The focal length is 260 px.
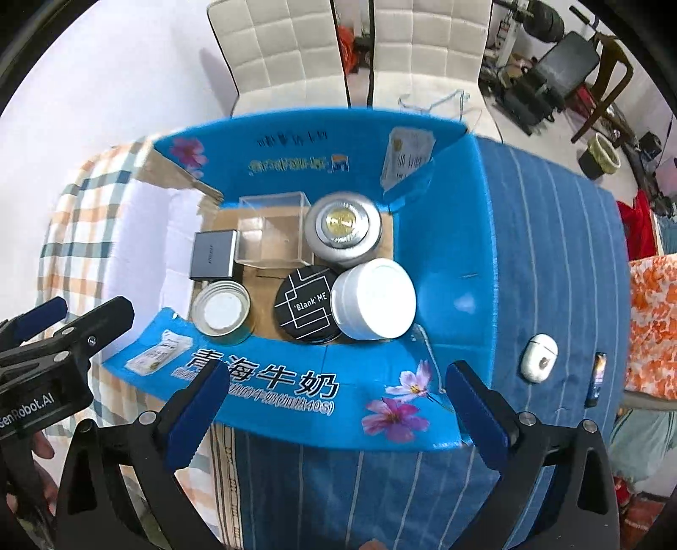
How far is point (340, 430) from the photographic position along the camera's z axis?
156 mm

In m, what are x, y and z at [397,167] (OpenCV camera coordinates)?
(0.057, -0.114, 0.223)

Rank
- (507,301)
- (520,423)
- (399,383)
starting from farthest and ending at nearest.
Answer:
(507,301) > (399,383) > (520,423)

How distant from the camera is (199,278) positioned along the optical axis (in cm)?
25.5

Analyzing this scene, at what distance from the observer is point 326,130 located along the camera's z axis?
0.653 feet

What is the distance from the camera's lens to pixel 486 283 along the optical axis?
154mm

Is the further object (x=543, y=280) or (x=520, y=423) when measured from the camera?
(x=543, y=280)

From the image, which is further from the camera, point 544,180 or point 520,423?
point 544,180

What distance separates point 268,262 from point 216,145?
0.14 metres

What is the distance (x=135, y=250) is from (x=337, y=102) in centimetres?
73.0

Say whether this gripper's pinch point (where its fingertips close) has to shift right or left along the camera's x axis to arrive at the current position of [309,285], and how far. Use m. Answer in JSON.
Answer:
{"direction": "left", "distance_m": 0.026}

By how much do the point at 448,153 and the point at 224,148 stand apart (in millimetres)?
214

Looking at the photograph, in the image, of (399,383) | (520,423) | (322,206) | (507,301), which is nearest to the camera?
(520,423)

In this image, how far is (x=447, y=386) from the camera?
0.10 m

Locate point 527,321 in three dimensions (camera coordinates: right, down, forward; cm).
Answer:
(22.1, 3.8, 24.3)

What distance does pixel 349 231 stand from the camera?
8.46 inches

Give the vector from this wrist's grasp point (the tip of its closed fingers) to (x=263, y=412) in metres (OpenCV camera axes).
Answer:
(-0.053, 0.052, 0.039)

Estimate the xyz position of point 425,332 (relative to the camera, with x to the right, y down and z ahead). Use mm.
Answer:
(75, 37, 209)

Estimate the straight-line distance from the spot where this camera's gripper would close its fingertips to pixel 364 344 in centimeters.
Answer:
12.1

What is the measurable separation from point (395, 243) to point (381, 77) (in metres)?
0.78

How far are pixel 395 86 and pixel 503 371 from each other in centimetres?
85.5

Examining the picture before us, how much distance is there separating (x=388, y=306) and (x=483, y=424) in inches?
5.51

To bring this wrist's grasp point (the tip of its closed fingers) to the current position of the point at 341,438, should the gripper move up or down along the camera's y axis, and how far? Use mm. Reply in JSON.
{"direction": "down", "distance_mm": 60}

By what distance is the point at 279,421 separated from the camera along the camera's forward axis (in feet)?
0.53

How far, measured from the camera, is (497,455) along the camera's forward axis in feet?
0.19

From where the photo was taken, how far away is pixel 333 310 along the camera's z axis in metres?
0.21
